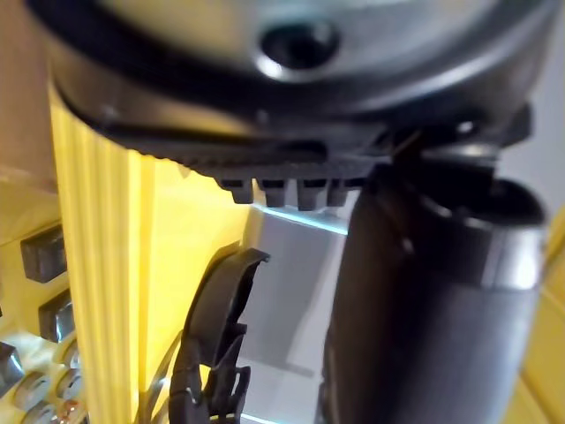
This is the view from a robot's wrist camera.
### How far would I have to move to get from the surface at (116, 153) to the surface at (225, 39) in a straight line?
4.6 in

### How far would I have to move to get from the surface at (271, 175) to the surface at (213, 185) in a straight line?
6.9 in

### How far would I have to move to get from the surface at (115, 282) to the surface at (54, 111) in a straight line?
4.1 in

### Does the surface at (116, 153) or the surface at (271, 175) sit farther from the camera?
the surface at (116, 153)

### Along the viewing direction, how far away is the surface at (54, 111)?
4.9 in

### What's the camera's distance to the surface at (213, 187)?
9.4 in

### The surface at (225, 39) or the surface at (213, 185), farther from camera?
the surface at (213, 185)

